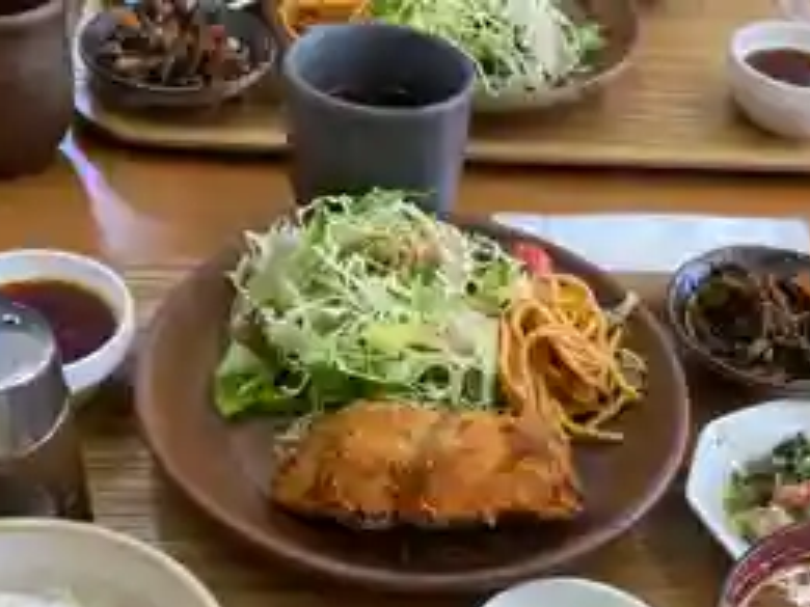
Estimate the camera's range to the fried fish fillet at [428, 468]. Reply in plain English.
Maybe 77.7 cm.
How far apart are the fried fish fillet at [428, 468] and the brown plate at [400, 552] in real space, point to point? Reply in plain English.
That's roughly 3.0 cm.
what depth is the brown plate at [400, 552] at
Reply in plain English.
Estimated at 78.5 cm.
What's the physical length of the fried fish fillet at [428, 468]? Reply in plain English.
It measures roughly 9.9 cm.
